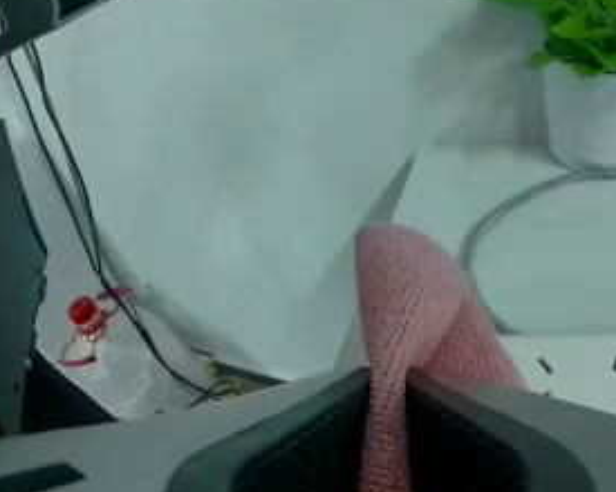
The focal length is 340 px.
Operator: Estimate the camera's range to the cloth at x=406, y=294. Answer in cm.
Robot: 10.4 cm.
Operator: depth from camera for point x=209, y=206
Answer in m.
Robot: 0.576 m.
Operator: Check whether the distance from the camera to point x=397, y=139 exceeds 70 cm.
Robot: No.
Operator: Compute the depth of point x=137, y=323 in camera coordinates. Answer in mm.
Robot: 970 mm.
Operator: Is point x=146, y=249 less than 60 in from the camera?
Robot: Yes.
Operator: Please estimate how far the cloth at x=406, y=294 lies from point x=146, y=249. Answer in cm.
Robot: 79.4 cm.
